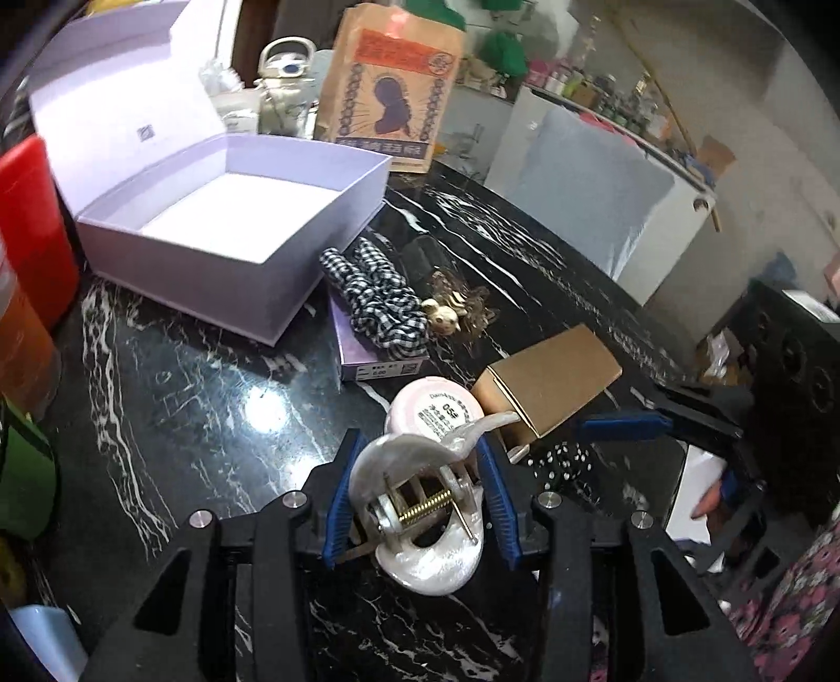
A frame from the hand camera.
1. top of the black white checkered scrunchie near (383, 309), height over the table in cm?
4.5
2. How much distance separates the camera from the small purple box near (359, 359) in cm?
16.8
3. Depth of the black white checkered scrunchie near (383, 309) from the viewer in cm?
16.5
